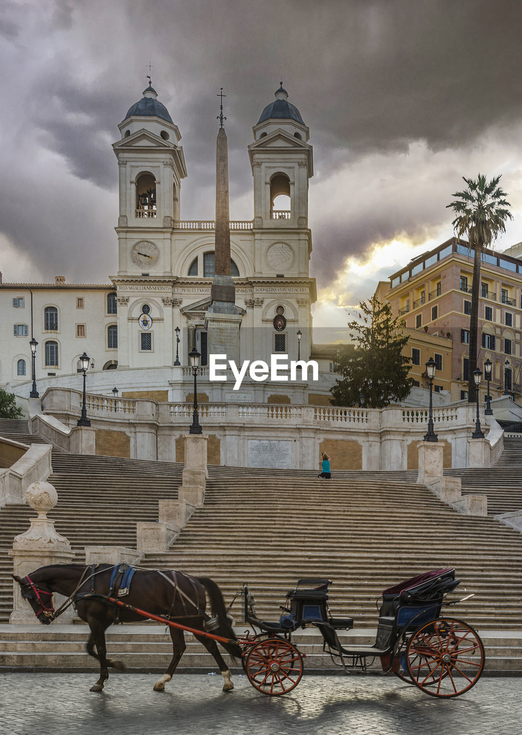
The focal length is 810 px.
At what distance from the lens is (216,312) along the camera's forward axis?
56156mm

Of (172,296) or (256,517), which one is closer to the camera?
(256,517)

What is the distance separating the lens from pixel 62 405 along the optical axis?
31.6 meters

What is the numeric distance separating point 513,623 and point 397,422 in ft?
62.1

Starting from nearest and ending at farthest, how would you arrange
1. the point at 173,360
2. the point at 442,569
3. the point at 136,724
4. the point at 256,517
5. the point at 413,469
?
the point at 136,724, the point at 442,569, the point at 256,517, the point at 413,469, the point at 173,360

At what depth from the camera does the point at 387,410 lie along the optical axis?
32625mm

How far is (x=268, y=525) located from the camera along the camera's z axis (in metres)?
18.2

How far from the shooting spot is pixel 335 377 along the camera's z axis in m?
56.7

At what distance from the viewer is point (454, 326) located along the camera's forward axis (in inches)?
2842

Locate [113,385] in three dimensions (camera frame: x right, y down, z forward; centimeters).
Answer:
(-1004, 120, 5534)

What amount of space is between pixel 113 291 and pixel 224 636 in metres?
72.3

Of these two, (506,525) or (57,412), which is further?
(57,412)

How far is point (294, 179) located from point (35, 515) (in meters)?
64.6

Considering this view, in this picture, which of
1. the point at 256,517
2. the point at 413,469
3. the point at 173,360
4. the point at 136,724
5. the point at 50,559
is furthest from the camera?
the point at 173,360

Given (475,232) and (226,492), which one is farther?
(475,232)

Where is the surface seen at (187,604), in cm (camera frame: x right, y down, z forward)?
(-87, 281, 959)

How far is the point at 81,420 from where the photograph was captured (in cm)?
2795

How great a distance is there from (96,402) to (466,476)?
14.2 metres

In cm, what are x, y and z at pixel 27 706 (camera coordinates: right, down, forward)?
(-251, 364, 870)

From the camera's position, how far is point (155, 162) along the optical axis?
77.8 meters

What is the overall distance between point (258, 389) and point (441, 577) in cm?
4463

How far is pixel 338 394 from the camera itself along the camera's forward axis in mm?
47438

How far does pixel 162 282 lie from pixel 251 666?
221 ft
